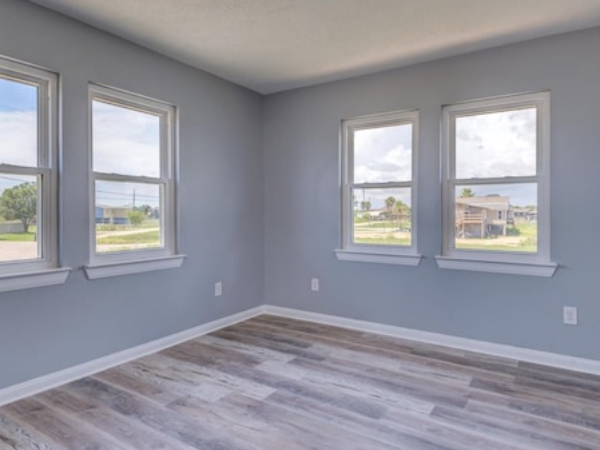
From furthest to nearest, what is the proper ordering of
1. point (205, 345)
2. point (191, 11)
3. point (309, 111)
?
point (309, 111)
point (205, 345)
point (191, 11)

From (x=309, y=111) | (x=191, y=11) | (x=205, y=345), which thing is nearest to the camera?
(x=191, y=11)

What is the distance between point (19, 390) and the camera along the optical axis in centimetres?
238

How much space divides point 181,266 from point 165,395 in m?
1.23

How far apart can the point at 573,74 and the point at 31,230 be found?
12.5 ft

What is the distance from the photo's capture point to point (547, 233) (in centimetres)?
293

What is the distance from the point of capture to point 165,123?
133 inches

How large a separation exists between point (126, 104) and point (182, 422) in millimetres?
2298

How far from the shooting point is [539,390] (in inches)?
98.8

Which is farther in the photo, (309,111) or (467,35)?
(309,111)

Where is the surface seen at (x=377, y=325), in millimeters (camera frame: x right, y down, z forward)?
(712, 923, 3688)

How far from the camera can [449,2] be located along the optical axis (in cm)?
240

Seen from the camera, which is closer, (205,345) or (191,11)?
(191,11)

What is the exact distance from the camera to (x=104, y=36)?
9.19 ft

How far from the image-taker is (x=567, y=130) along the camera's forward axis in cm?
283

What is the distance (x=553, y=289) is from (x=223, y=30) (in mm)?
3010

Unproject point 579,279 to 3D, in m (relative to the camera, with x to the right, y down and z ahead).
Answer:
(1.96, 0.38, 2.82)

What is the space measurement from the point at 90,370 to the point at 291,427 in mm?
1554

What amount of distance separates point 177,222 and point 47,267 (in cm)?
108

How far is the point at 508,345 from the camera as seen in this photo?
10.1 feet

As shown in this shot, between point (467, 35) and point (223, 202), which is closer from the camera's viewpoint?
point (467, 35)

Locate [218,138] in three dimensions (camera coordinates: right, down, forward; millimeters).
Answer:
(-787, -838, 3799)

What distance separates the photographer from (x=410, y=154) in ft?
11.6
